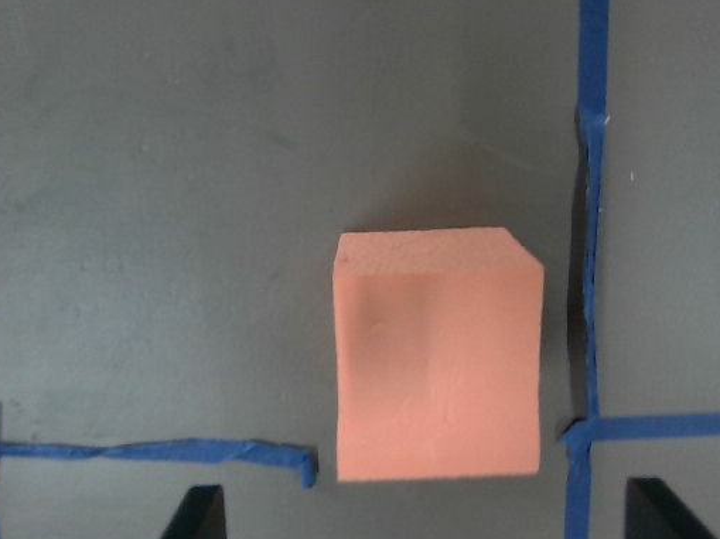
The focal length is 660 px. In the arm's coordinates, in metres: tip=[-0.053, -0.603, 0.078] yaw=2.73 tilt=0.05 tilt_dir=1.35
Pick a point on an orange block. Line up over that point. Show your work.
Orange block: pixel (440, 306)
Going straight down, the gripper lands at: (413, 446)
Gap right in the image ~ 0.008 m
Gap up in the image ~ 0.042 m
Image right, in the arm's axes = (cos(yaw), sin(yaw)) = (cos(2.73), sin(2.73)) = (-0.916, 0.400)
Image up, in the arm's axes = (-sin(yaw), cos(yaw)) = (-0.400, -0.916)
Move = gap right * image right + gap up * image up = 0.008 * (-0.916, 0.400) + 0.042 * (-0.400, -0.916) = (-0.024, -0.035) m
Goal = tip + move = (-0.053, -0.603) + (-0.024, -0.035) = (-0.077, -0.638) m
Distance to move = sqrt((-0.024)**2 + (-0.035)**2) = 0.042 m
Lined up before the move (within 0.02 m)? 0.042 >= 0.02, so no
